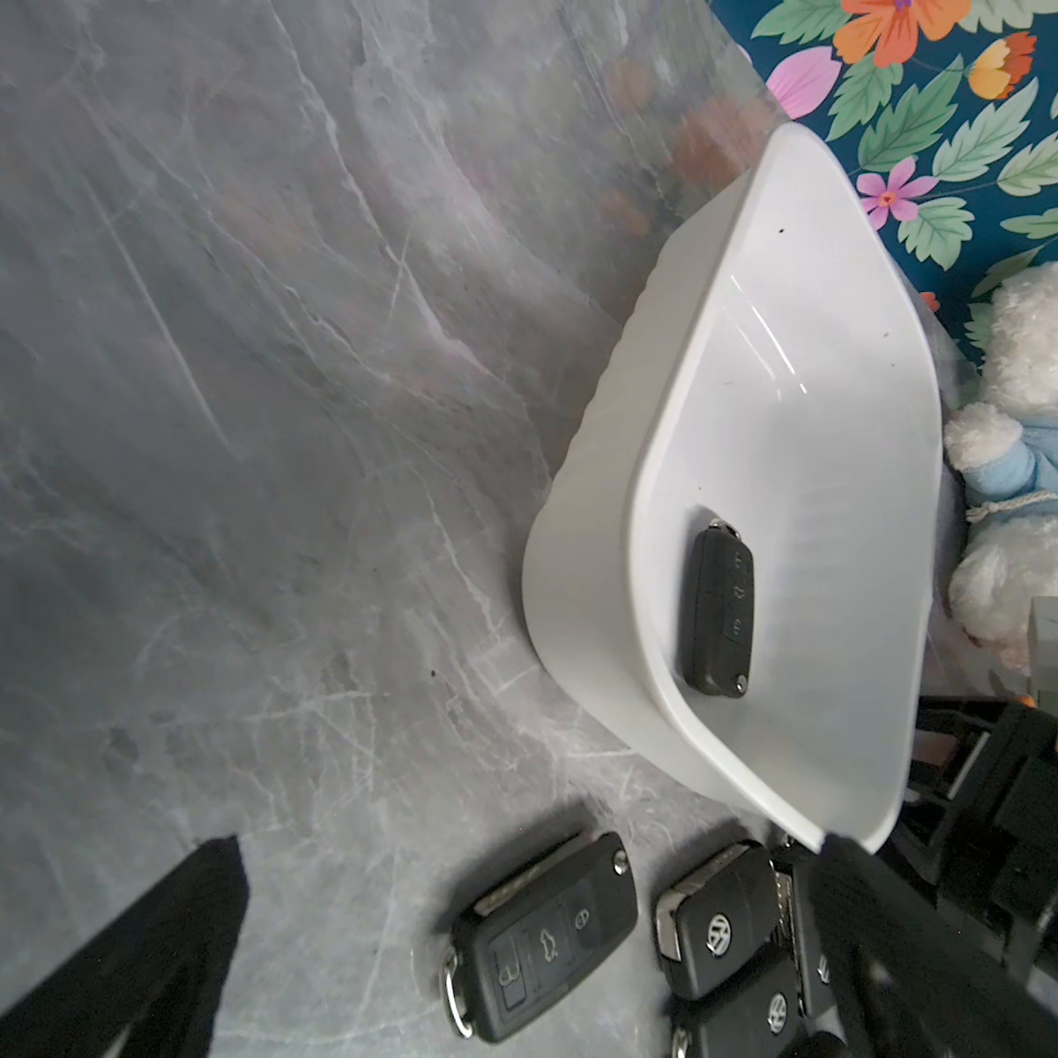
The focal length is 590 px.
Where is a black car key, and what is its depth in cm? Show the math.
Position in the image: (535, 935)
Edge pixels: (447, 1001), (630, 870)
Size in pixels = √((630 - 447)² + (1001 - 870)²) = 225 px
True size ≈ 6.5 cm
Depth = focal length · true size / size in pixels = 590 · 6.5 / 225 = 17.0 cm
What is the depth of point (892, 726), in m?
0.22
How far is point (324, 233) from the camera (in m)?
0.18
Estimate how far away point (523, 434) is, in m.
0.21
